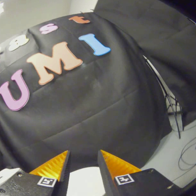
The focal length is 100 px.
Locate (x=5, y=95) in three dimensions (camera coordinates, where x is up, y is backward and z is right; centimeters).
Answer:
(4.5, -56.6, -73.1)

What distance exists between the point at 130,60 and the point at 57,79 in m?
0.568

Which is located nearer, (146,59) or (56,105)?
(56,105)

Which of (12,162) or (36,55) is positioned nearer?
(12,162)

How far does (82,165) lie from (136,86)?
718mm

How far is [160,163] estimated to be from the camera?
467 mm

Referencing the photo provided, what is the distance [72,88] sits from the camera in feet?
2.068

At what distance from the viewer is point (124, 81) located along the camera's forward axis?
0.677m

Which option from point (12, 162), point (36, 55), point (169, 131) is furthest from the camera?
point (169, 131)

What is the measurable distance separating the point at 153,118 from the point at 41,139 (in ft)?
2.739

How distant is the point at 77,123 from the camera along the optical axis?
586mm

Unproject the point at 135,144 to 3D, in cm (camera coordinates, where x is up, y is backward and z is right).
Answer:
(-36.9, -61.8, 27.4)

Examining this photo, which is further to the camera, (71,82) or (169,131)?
(169,131)

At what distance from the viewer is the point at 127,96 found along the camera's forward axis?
66.0cm

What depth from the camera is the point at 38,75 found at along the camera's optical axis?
24.57 inches

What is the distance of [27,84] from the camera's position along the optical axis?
60.4cm

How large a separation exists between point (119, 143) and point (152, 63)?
0.861 metres

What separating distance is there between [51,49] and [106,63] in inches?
18.06

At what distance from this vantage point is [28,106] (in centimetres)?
57.6

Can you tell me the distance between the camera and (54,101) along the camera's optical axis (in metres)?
0.600

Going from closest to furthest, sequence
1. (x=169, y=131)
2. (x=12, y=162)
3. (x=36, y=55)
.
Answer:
1. (x=12, y=162)
2. (x=36, y=55)
3. (x=169, y=131)

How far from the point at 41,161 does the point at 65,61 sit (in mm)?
834

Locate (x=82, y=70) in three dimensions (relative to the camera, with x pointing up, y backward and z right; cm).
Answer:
(21.9, -67.0, -9.8)
